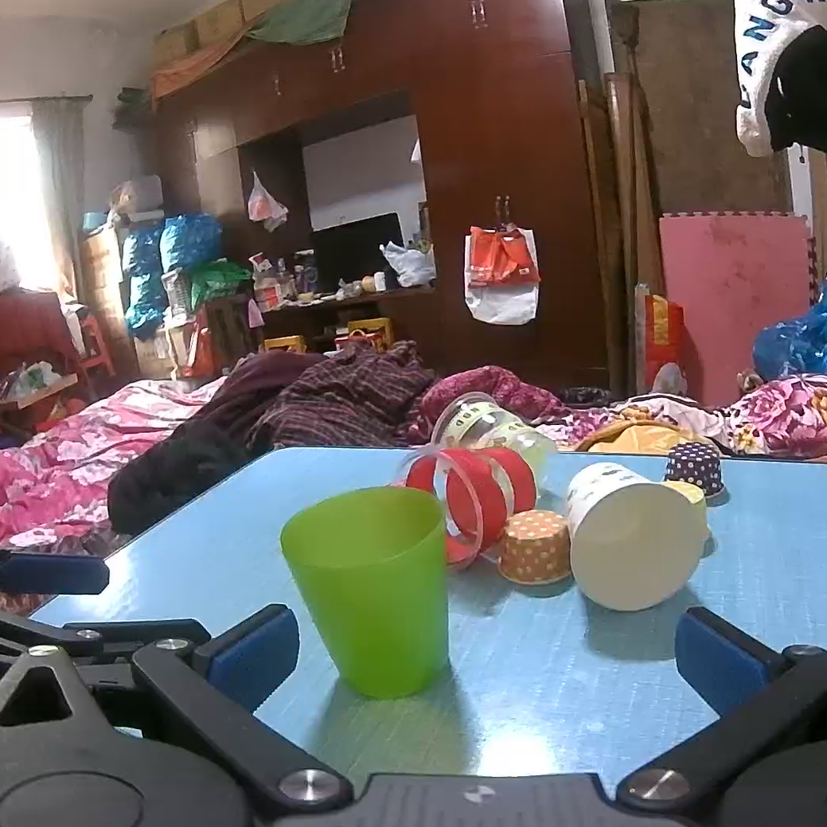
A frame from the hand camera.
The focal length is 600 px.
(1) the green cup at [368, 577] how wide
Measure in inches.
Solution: About 2.5 in
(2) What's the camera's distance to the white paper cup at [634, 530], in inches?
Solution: About 11.7 in
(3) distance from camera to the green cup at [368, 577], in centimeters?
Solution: About 23.1 cm
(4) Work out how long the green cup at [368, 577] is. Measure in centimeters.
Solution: About 9.9 cm
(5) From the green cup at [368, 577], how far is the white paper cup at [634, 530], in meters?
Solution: About 0.139 m
